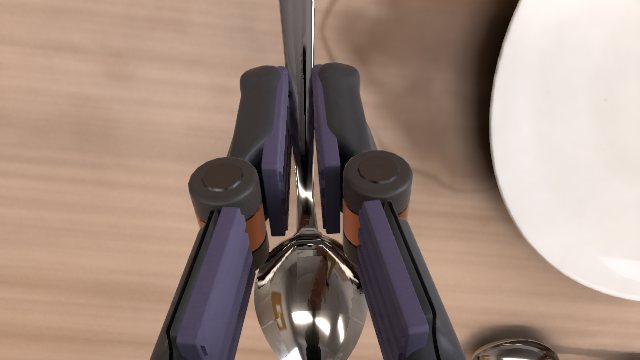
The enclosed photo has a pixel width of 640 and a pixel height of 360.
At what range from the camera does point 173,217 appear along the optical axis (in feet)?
0.728

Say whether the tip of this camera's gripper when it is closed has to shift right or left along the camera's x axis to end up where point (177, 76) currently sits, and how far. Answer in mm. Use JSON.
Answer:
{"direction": "left", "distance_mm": 53}

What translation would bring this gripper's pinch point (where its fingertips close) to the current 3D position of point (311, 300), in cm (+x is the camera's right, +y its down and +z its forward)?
(0.2, 5.9, 4.3)

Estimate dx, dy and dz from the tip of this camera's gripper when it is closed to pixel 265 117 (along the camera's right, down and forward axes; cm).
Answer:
(-0.8, -0.1, -1.8)

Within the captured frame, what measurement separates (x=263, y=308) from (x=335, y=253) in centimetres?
3.3

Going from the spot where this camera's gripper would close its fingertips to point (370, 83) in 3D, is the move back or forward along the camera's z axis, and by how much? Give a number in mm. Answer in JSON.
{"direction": "forward", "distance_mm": 63}

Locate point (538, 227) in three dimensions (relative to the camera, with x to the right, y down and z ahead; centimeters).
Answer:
(9.4, 2.0, 20.8)

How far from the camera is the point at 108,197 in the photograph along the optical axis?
21.7 centimetres

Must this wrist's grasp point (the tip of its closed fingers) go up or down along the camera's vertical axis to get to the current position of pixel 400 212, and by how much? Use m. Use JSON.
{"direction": "down", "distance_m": 0.021}

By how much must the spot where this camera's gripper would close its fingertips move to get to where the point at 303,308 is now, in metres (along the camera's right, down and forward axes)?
(-0.001, 0.062, 0.044)

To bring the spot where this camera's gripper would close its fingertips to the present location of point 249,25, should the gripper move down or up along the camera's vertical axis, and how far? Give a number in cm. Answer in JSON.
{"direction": "up", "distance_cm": 4.6}

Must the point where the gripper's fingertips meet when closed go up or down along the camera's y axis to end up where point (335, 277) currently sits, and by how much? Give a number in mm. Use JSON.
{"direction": "down", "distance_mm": 49}

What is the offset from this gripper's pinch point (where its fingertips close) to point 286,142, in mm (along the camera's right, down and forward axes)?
(-4, 5, -11)

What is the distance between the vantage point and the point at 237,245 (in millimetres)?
94

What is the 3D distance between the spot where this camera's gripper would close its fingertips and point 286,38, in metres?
0.026

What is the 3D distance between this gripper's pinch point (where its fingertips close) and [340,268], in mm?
59

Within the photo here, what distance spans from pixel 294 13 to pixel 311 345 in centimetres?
11.8

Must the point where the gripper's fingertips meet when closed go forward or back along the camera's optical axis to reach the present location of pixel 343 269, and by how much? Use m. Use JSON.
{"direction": "forward", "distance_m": 0.034}

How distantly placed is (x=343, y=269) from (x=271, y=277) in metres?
0.025

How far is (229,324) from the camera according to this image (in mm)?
93
